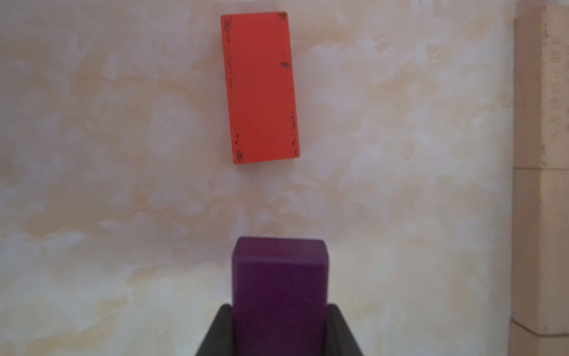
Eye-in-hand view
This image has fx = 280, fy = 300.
- I'd like the distance from the camera to the dark purple painted wooden block near (280,279). I need it in cm.
- 8.3 cm.
- The spot at (408,38) and the red painted rectangular block near (259,87): which is further from the camera?
- The spot at (408,38).
- Estimate the true distance between the dark purple painted wooden block near (280,279) and the red painted rectangular block near (259,87). I need it in cm.
- 7.5 cm.
- From this vantage point, how far off is the spot at (103,191) in cm?
- 12.7 cm.
- What distance is the spot at (472,352) from the camera at in cm?
- 15.5 cm.
- What's the 3D distance the spot at (408,38) to the spot at (268,73) in cm?
- 7.8 cm.
- Between the spot at (268,73) and the spot at (379,294), which is at greater depth?
- The spot at (379,294).
